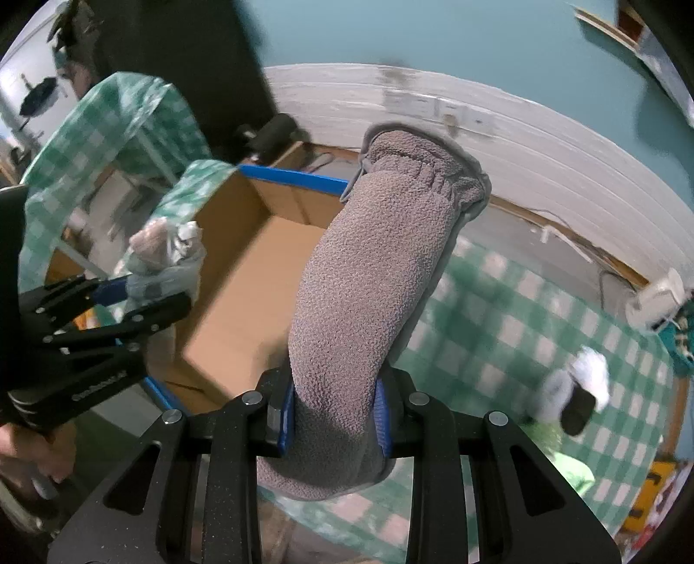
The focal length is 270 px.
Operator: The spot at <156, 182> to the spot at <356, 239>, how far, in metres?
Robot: Approximately 1.070 m.
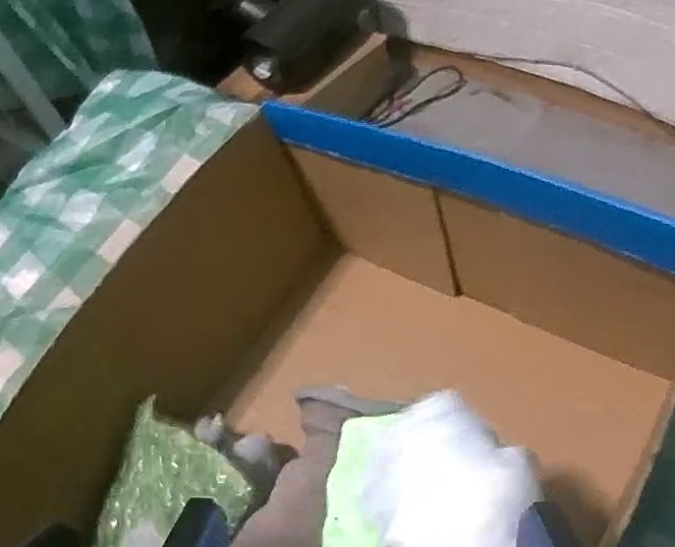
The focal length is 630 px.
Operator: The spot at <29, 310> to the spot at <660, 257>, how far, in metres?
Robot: Approximately 0.422 m.
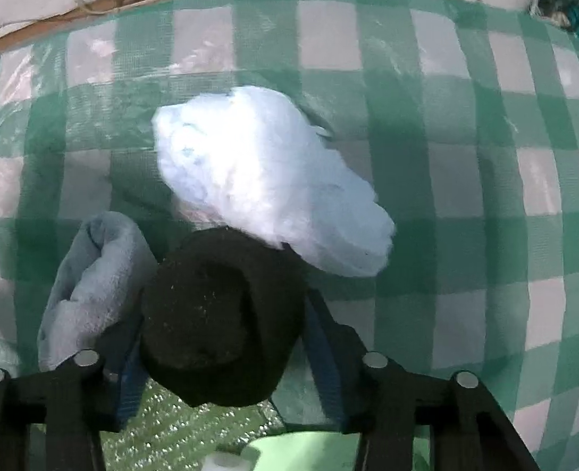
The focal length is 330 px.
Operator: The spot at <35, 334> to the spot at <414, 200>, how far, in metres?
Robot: Approximately 0.198 m.
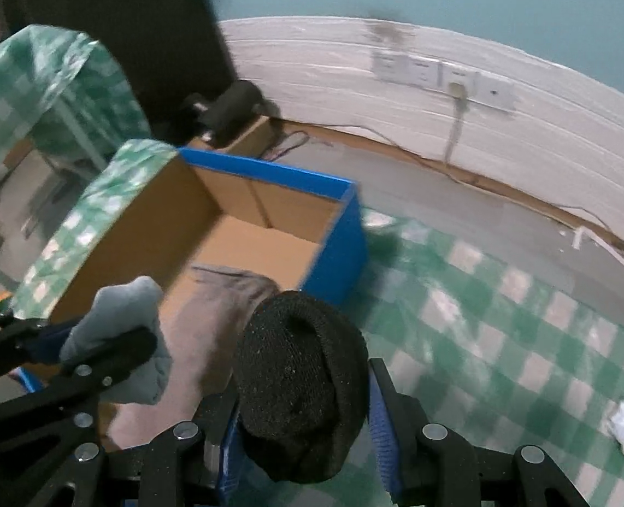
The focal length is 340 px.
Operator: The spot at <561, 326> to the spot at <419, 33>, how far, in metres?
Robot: Approximately 0.656 m.
